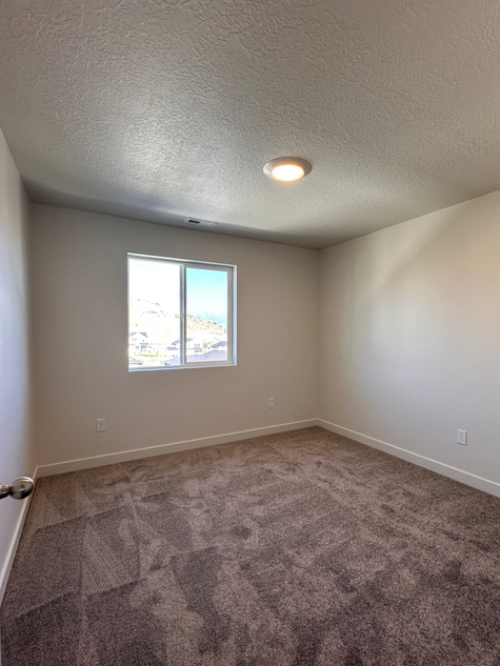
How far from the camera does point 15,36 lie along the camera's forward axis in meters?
1.38

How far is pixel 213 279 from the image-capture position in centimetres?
405

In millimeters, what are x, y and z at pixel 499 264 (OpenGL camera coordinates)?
(2050, 557, -2599)

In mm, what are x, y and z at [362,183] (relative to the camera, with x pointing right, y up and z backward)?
(882, 1152, -2548)

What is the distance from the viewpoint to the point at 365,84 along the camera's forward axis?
153cm

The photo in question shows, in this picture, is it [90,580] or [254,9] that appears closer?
[254,9]

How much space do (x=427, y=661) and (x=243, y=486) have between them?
1.74m

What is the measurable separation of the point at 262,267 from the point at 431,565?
3.37m

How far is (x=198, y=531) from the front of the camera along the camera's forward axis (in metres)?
2.20

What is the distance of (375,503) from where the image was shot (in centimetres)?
247

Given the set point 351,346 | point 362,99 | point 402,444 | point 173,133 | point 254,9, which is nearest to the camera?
point 254,9

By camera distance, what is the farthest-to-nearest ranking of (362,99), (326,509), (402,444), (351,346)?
(351,346) > (402,444) > (326,509) > (362,99)

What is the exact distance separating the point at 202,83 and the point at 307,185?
123cm

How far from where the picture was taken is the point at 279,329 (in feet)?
14.3

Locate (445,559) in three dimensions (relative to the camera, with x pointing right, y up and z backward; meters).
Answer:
(1.16, -1.34, -1.83)

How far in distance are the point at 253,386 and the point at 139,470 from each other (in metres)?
1.61

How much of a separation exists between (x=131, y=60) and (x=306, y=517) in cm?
277

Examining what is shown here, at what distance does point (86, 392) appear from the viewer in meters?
3.32

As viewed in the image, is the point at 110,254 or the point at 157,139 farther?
the point at 110,254

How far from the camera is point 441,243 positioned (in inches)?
121

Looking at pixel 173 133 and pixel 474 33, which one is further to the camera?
pixel 173 133

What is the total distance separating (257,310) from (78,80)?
2882mm

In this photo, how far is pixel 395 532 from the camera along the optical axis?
2.10 metres
